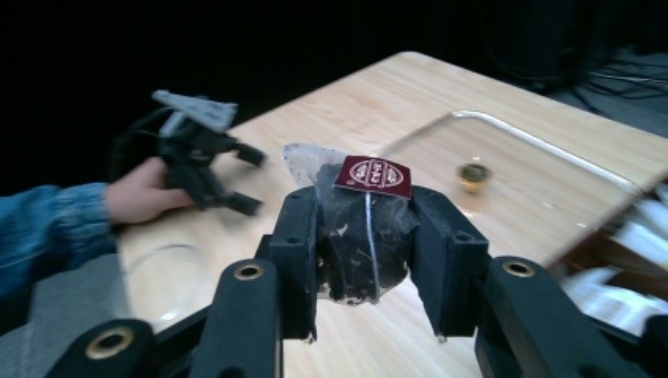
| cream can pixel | No cream can visible |
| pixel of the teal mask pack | No teal mask pack in view |
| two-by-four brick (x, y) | No two-by-four brick in this image |
| camera depth of the tea bag | 8.9 cm |
